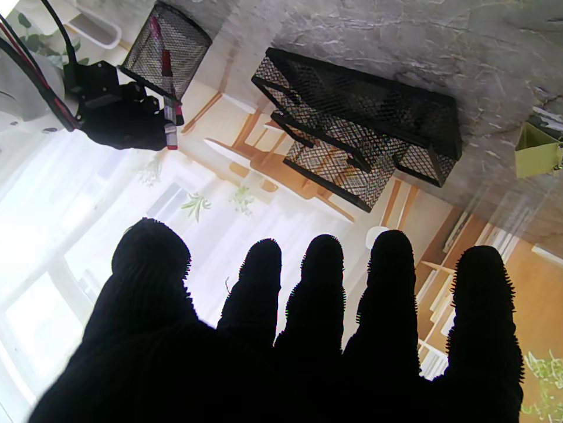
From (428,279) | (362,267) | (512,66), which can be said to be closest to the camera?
(512,66)

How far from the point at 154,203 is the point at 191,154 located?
0.14m

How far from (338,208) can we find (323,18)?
384mm

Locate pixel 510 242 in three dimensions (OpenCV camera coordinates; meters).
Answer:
(0.364, 0.049, 0.477)

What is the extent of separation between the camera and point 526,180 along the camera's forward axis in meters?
0.28

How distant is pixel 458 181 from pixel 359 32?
0.26m

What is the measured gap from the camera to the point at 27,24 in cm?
97.6

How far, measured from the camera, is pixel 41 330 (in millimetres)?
694

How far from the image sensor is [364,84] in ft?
0.87

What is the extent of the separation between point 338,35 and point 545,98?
0.486ft

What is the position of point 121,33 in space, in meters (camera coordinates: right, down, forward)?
(-0.389, -0.435, 0.820)

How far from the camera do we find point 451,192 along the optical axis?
0.46 metres

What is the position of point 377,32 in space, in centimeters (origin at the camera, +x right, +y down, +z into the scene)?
(6.5, -12.0, 21.1)

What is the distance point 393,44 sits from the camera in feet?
0.70

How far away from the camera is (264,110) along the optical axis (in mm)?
699

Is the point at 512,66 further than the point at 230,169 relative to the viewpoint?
No

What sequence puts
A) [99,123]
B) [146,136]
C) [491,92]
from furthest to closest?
[146,136]
[99,123]
[491,92]

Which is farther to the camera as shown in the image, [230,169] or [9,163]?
[9,163]

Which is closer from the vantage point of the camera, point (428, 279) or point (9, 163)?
point (428, 279)

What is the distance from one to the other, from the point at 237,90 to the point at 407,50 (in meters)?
0.51

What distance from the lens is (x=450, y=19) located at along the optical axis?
16.3 centimetres

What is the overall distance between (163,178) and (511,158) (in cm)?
70.0

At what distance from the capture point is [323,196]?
0.60m
